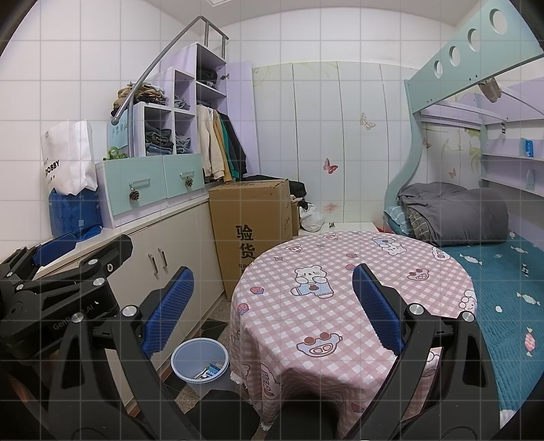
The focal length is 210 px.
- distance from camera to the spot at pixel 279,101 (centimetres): 166
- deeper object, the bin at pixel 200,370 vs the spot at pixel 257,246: spot at pixel 257,246
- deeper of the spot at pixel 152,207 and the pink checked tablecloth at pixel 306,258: spot at pixel 152,207
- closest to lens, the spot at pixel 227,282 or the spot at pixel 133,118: spot at pixel 133,118
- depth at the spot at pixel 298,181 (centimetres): 179
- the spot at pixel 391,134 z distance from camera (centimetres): 148
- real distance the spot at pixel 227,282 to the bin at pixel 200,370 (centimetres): 68
